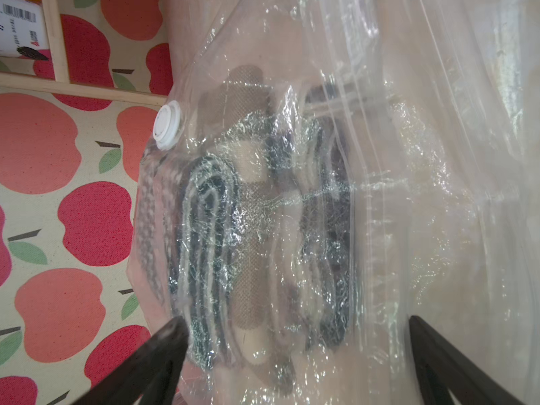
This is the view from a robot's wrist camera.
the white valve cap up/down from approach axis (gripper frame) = Up by 49 mm.
